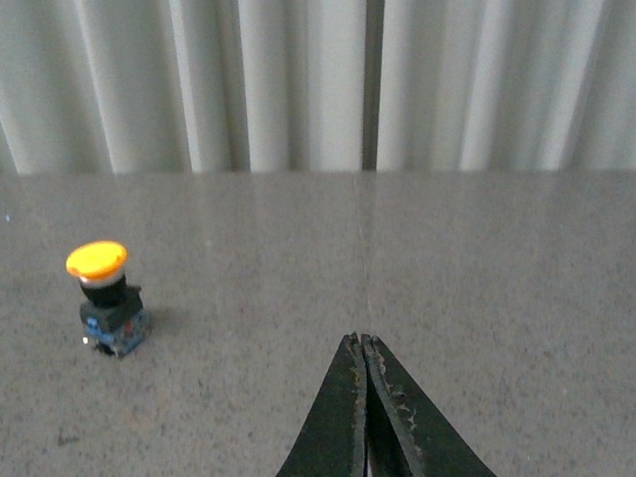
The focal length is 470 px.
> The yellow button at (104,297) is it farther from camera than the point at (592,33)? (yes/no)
No.
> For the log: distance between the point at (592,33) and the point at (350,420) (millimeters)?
About 649 millimeters.
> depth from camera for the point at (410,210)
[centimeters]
About 54.3 centimeters.
